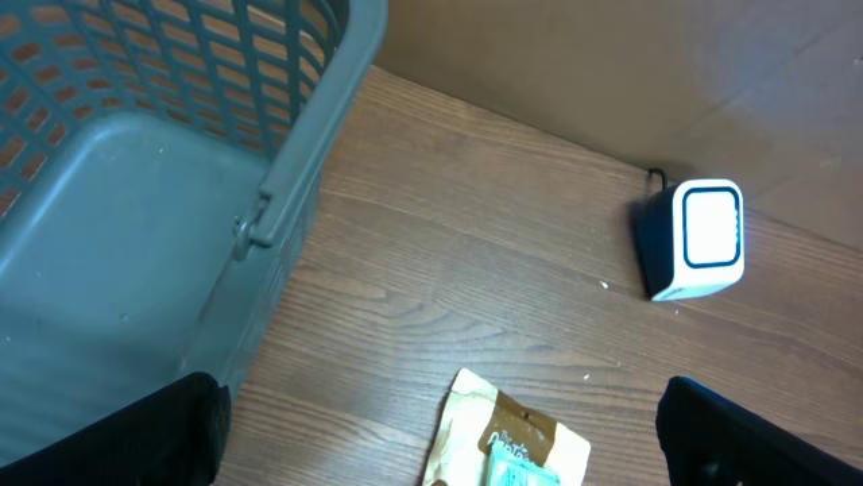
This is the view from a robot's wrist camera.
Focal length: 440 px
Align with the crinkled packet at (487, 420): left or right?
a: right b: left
a

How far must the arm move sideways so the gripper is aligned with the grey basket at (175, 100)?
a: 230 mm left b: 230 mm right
a

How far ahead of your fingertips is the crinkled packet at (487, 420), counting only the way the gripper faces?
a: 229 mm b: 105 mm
a

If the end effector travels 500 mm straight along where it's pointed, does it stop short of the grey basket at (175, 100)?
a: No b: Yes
a

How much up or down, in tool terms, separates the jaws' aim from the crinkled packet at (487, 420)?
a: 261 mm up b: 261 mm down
b

